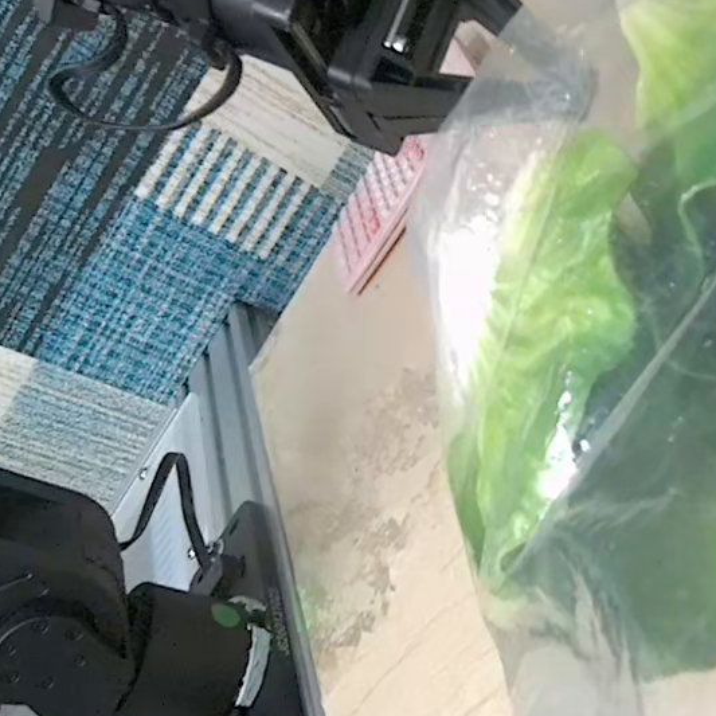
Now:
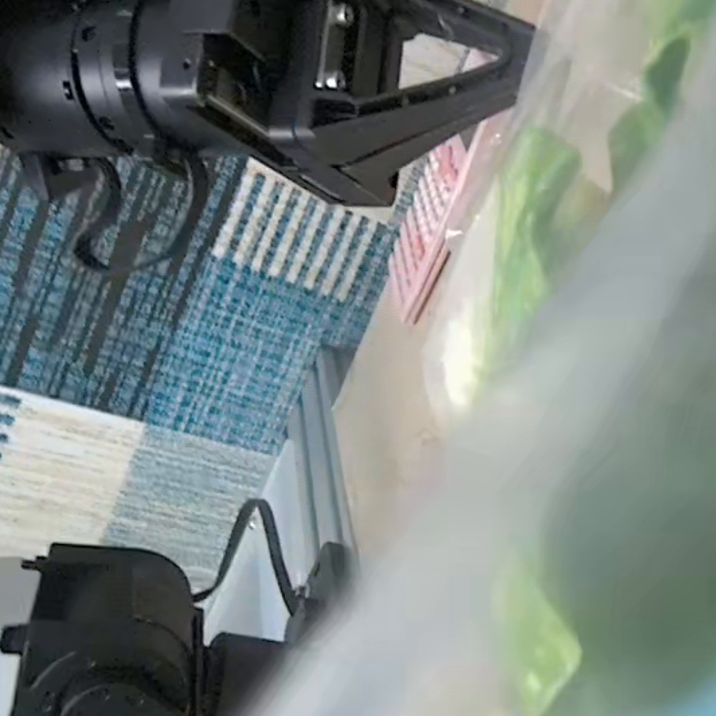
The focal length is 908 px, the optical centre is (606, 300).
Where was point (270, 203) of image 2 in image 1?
[203, 150]
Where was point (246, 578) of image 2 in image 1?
[159, 528]
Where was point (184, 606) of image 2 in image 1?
[113, 551]
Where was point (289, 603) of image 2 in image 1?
[200, 559]
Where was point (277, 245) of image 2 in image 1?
[204, 193]
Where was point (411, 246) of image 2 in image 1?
[362, 217]
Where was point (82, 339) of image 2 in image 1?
out of view
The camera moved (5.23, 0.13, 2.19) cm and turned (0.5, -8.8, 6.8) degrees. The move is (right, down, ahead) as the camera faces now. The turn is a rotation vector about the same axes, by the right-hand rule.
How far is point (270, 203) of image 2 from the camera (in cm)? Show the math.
Same point in image 1: (203, 150)
Lens distortion: small, but non-square pixels can throw off triangulation
Estimated depth ≈ 68.3 cm
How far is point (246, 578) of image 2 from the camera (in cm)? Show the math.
Same point in image 1: (159, 528)
Lens distortion: small, but non-square pixels can throw off triangulation
Estimated depth ≈ 63.3 cm
